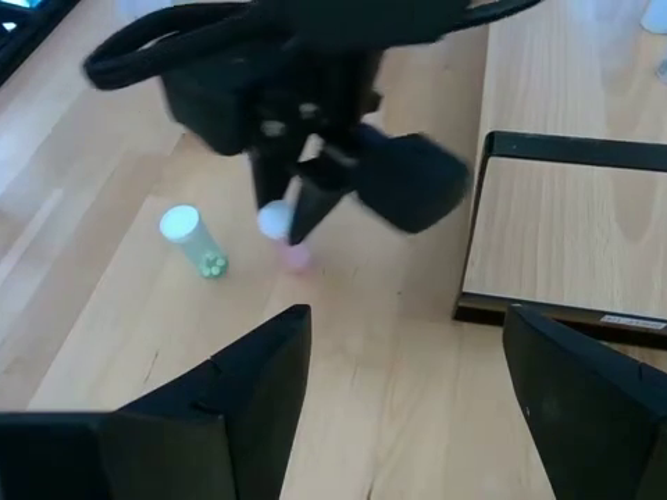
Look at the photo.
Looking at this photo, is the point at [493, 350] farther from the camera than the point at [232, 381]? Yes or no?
yes

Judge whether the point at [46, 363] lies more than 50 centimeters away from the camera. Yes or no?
no

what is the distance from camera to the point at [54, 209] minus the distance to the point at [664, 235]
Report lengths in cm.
14.5

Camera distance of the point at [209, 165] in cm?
42.2

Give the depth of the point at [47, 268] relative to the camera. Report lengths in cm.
38.3

